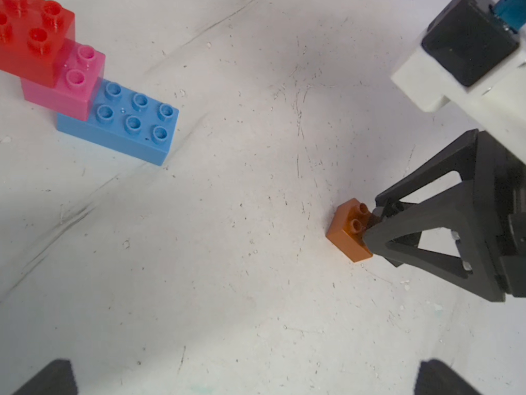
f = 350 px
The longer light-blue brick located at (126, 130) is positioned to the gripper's left.
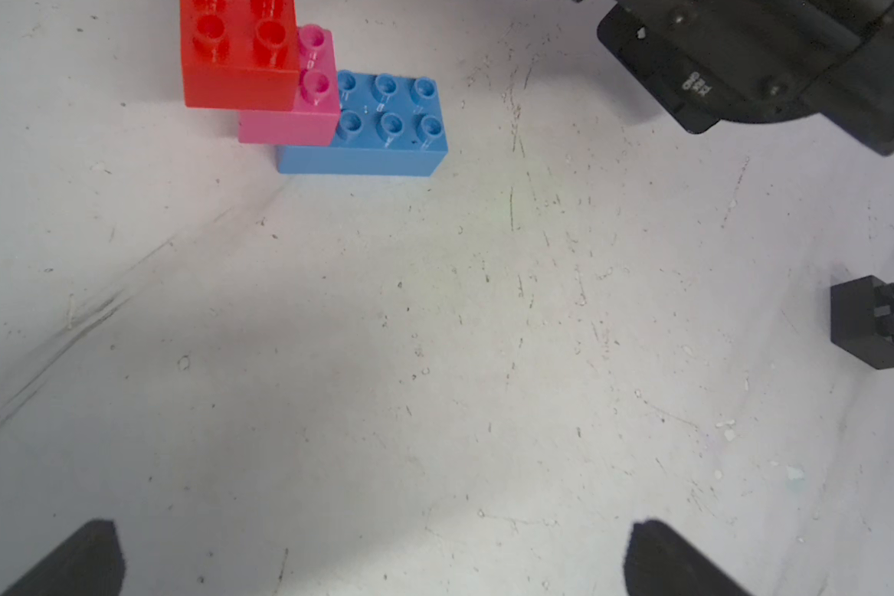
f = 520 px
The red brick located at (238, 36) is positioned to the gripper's left.
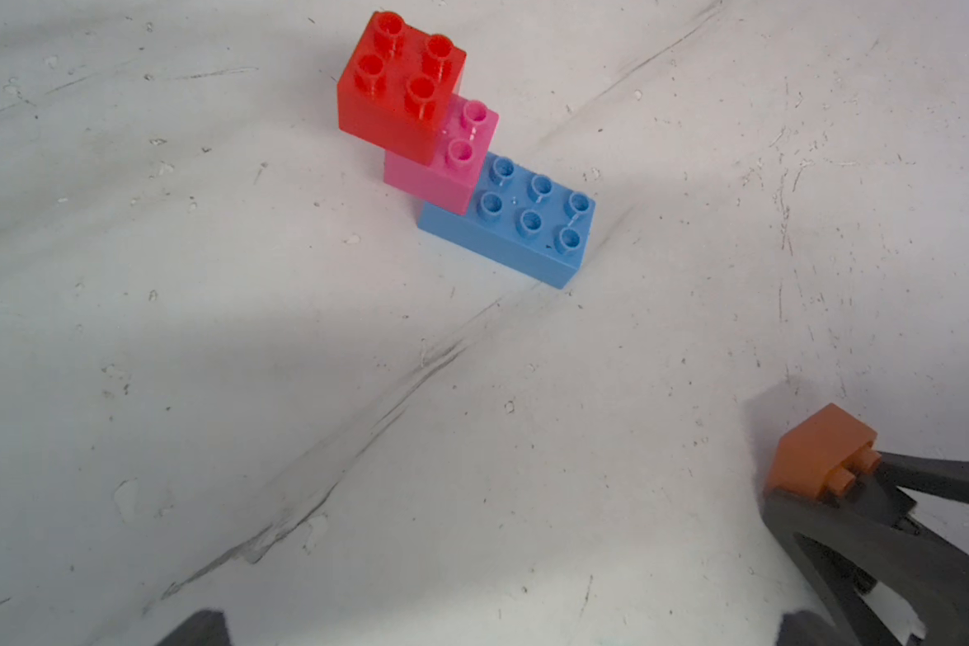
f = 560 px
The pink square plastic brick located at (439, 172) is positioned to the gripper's left.
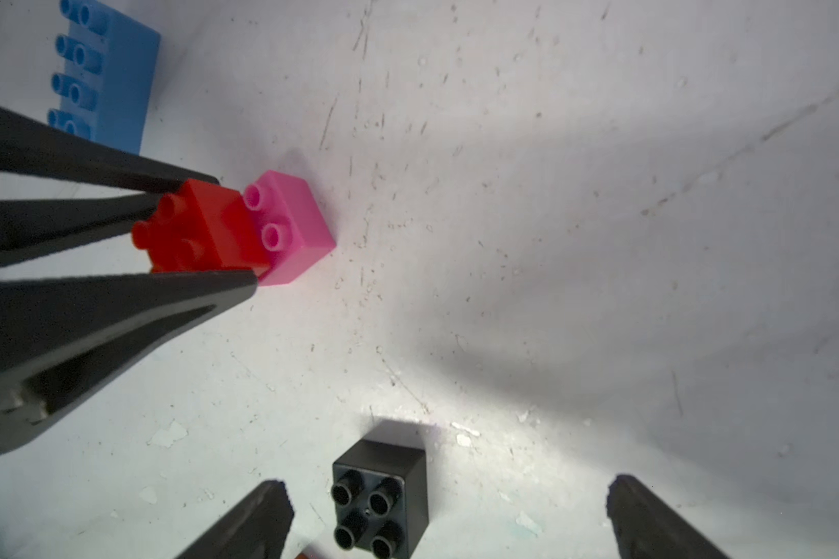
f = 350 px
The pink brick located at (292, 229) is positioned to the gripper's left.
